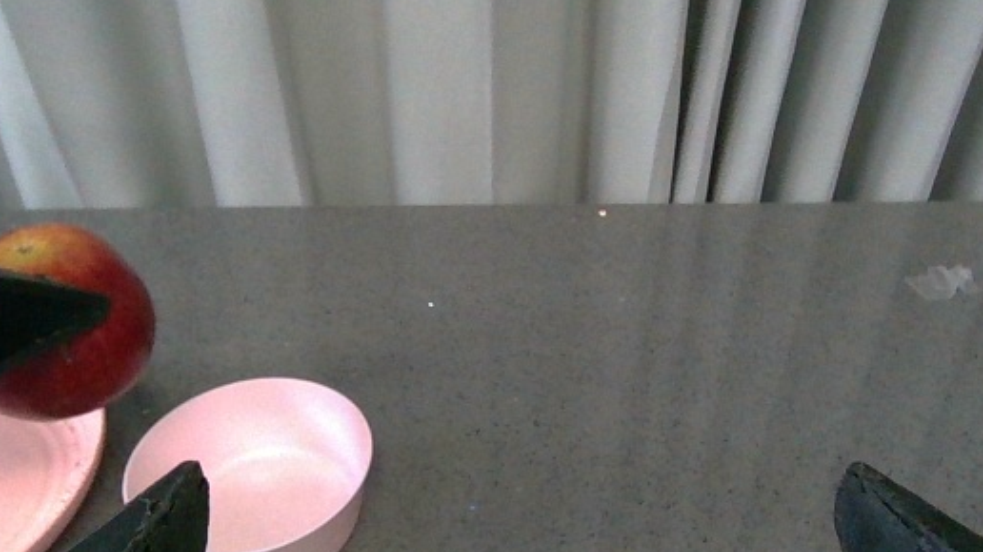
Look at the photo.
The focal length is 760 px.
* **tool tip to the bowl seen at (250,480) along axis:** 9.3 inches
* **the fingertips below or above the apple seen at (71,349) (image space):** below
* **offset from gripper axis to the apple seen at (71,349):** 6.3 inches left, 3.6 inches down
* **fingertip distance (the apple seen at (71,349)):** 10.0 inches
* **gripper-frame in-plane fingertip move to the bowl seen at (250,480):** 4.9 inches left, 8.5 inches down
